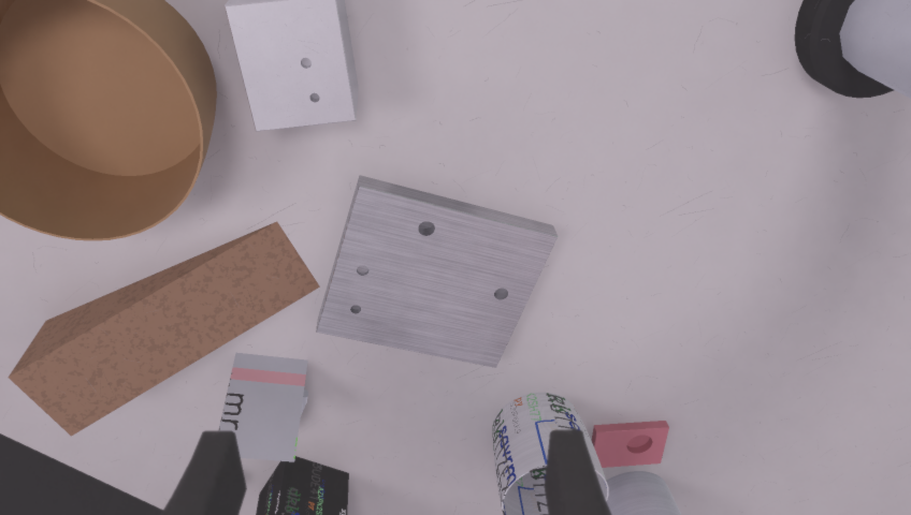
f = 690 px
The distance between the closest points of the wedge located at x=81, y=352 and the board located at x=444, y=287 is 0.4 centimetres.
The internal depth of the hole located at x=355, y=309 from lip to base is 0.5 centimetres.
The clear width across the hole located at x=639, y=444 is 2.2 centimetres.
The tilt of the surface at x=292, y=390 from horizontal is 76 deg.
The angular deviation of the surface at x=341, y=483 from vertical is 0 deg.
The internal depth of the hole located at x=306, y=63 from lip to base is 0.4 centimetres.
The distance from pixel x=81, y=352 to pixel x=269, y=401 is 12.1 centimetres.
